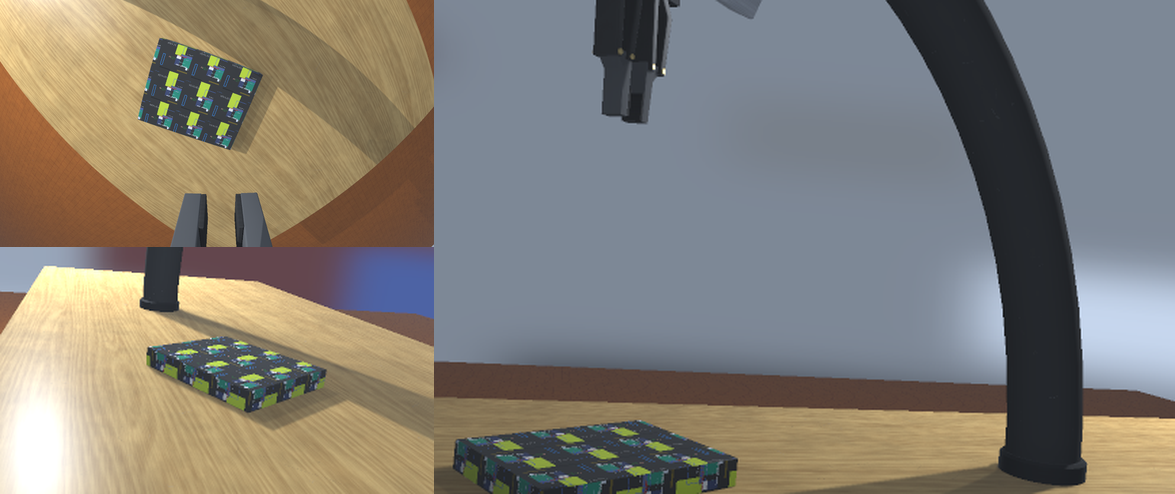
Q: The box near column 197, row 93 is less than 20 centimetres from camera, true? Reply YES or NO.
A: NO
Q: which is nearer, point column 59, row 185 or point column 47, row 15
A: Point column 47, row 15
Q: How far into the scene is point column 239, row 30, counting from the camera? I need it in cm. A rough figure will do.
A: Around 36 centimetres
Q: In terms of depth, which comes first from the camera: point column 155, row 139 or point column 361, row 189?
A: Point column 155, row 139
